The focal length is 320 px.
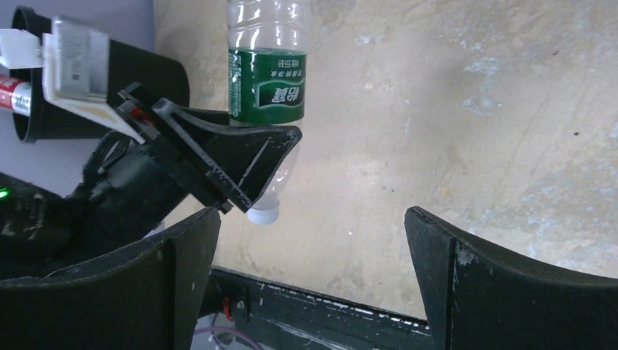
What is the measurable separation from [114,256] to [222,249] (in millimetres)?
582

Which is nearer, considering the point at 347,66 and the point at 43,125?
the point at 347,66

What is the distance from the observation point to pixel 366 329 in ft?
1.394

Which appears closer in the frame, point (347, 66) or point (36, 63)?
point (36, 63)

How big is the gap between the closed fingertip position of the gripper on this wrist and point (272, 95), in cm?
13.3

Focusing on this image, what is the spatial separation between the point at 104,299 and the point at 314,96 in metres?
0.431

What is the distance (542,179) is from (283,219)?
35.8cm

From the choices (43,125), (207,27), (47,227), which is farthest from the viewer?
(207,27)

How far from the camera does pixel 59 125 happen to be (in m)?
0.538

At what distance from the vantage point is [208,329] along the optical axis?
677 millimetres

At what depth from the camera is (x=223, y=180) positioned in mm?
222

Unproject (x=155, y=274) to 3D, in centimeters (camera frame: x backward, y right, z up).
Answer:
(-9.1, -4.6, -2.8)

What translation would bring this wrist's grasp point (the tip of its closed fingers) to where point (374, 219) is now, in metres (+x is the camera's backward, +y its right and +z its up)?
(-0.264, 0.079, -0.036)

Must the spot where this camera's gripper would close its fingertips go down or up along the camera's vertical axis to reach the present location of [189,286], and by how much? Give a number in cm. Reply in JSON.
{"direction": "down", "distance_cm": 2.3}

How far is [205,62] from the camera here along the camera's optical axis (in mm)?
657

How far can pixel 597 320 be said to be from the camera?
52 mm

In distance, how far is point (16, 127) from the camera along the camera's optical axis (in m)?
0.603

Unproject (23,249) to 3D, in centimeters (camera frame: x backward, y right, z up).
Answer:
(-17.2, -16.2, -3.9)

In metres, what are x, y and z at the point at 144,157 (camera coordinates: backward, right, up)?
(-0.216, -0.117, 0.015)

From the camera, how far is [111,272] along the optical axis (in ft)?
0.244

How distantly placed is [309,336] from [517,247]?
0.328 metres

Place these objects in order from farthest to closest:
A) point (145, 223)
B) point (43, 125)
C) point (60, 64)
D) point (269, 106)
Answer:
point (43, 125)
point (269, 106)
point (145, 223)
point (60, 64)

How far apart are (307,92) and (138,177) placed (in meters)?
0.315

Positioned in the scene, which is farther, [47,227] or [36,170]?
[36,170]

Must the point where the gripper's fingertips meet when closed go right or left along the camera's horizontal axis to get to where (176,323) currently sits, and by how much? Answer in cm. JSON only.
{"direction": "left", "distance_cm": 4.5}

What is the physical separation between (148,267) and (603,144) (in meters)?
0.348

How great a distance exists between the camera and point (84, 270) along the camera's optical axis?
0.077 meters
